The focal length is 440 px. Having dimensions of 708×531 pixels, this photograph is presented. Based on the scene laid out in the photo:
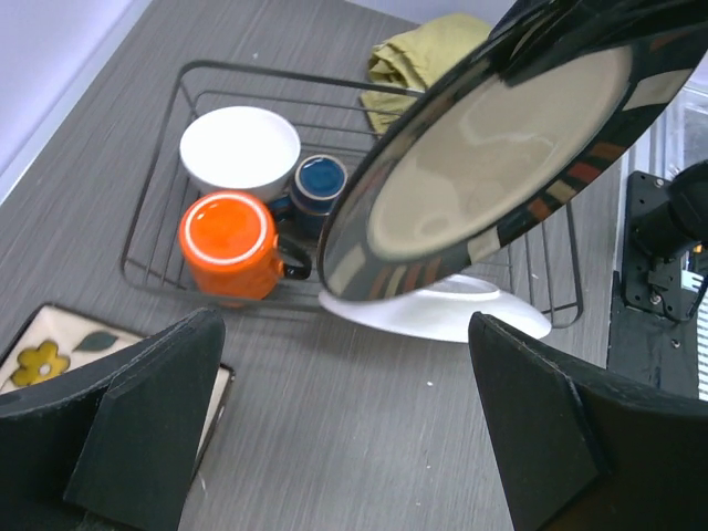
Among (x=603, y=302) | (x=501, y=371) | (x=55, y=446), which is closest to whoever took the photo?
(x=55, y=446)

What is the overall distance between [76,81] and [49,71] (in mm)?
30

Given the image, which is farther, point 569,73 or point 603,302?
point 603,302

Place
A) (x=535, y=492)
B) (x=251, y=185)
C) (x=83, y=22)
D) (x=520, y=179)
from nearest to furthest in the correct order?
(x=535, y=492), (x=520, y=179), (x=251, y=185), (x=83, y=22)

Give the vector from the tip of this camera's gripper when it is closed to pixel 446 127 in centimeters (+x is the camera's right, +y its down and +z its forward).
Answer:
(4.1, -7.5, 2.7)

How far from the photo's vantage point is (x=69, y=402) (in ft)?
0.23

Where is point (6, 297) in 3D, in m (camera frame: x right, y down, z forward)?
(-0.359, 0.030, 0.441)

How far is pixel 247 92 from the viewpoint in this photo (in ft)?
1.87

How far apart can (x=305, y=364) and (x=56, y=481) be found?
39.0 centimetres

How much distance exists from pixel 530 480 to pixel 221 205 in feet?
1.13

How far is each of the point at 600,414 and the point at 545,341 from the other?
45.2cm

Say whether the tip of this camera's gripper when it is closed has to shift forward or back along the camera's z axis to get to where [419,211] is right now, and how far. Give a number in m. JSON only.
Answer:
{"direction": "forward", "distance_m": 0.087}

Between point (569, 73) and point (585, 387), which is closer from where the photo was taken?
point (585, 387)

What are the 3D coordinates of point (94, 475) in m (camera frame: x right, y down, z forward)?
(-0.045, 0.036, 0.074)

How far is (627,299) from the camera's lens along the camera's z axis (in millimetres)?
510

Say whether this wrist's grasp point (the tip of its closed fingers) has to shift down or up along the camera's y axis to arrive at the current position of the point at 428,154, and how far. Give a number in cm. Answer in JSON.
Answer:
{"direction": "up", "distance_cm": 6.8}

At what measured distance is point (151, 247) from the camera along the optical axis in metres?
0.48

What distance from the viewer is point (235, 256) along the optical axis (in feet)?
1.21

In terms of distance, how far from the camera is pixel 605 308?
1.676 ft

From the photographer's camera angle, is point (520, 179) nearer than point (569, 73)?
No

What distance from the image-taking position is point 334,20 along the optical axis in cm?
63.6

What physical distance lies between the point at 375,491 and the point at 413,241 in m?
0.27

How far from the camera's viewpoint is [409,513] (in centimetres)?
40.8

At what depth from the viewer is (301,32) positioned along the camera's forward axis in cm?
61.9

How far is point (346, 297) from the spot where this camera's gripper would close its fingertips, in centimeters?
10.1

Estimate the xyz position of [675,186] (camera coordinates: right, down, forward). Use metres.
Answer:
(0.342, -0.087, 0.458)

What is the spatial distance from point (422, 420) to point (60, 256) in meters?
0.42
